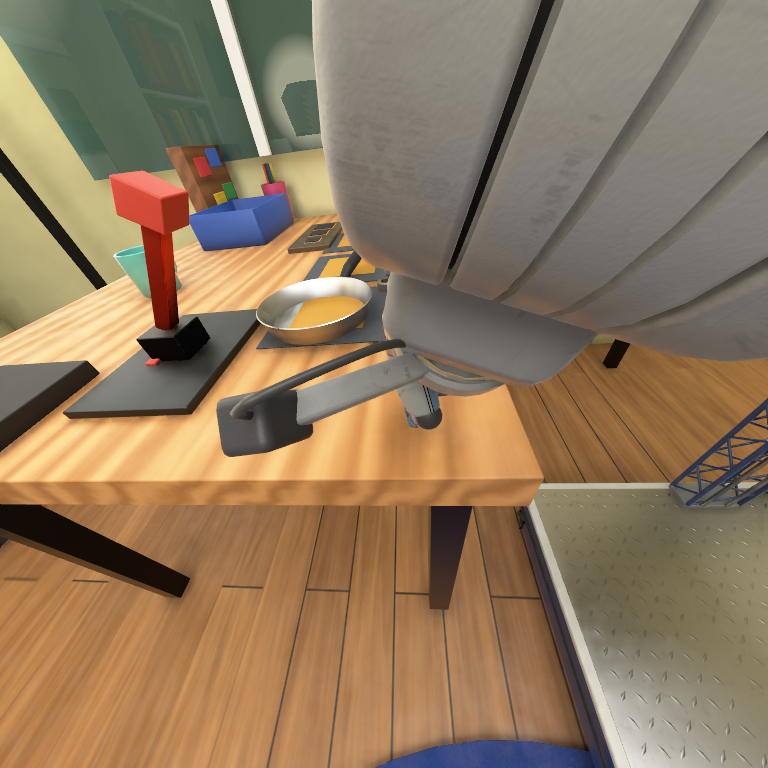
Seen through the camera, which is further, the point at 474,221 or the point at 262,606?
the point at 262,606

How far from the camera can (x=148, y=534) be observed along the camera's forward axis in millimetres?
973

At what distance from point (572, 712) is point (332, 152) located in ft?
3.280

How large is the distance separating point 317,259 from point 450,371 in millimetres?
695

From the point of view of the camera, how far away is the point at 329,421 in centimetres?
28.3

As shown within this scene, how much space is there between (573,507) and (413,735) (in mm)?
621

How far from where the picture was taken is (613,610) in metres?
0.565

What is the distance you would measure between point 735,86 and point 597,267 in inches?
0.61

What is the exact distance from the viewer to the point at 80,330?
526 millimetres

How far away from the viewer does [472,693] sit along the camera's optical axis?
24.42 inches

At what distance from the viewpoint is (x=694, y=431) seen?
1.044 meters

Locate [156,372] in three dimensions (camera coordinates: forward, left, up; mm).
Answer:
(365, 301, 15)

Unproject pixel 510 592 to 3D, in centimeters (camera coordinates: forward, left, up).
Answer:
(74.6, -34.3, -56.5)

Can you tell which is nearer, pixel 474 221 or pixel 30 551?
pixel 474 221

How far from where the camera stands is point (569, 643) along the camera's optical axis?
1.854ft

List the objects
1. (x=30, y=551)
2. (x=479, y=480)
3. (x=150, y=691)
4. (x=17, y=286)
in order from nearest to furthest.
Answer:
1. (x=479, y=480)
2. (x=150, y=691)
3. (x=30, y=551)
4. (x=17, y=286)

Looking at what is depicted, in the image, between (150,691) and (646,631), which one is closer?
(646,631)

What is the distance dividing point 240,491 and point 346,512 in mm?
781

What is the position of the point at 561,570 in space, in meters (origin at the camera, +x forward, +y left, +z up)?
(0.624, -0.402, -0.423)

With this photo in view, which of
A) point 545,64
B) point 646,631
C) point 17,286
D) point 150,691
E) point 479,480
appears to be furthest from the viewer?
point 17,286

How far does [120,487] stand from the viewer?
26.4 cm

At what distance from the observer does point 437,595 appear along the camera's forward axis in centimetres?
63.2

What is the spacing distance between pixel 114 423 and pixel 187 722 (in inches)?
31.99
